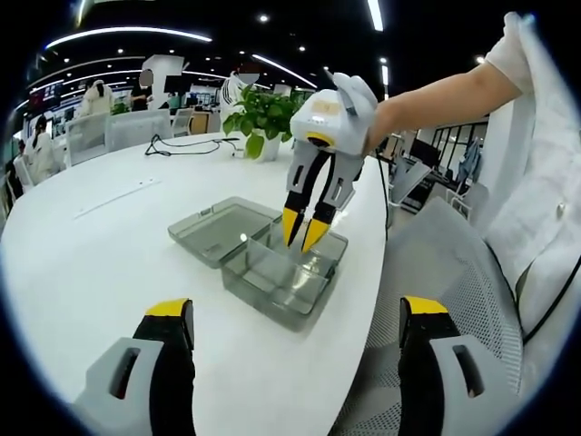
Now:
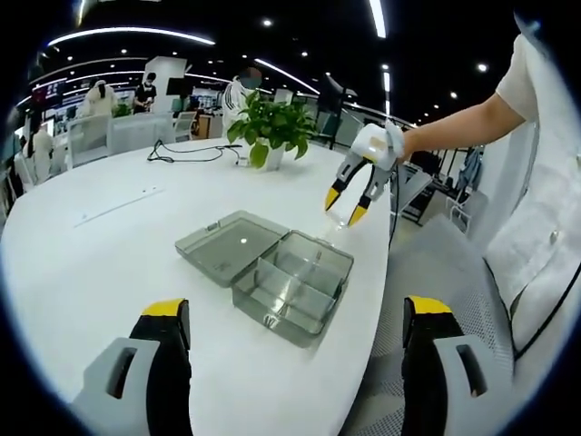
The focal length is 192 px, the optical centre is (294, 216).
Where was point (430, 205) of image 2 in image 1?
[430, 198]
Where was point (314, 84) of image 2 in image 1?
[312, 79]
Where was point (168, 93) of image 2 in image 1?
[165, 90]
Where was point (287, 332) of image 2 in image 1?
[278, 314]
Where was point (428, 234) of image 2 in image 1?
[425, 218]
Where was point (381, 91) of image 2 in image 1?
[380, 84]
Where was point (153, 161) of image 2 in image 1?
[151, 155]
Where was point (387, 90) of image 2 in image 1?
[385, 83]
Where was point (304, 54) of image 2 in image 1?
[301, 48]
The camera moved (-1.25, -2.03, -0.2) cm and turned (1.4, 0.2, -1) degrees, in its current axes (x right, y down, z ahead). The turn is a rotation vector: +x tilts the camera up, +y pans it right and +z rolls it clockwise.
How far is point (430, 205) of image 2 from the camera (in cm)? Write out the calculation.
In image 1: (430, 198)
Lens distortion: too large to triangulate
Depth ~ 235.4 cm
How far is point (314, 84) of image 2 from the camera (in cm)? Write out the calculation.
In image 1: (312, 79)
Lens distortion: too large to triangulate
Depth ~ 461.9 cm
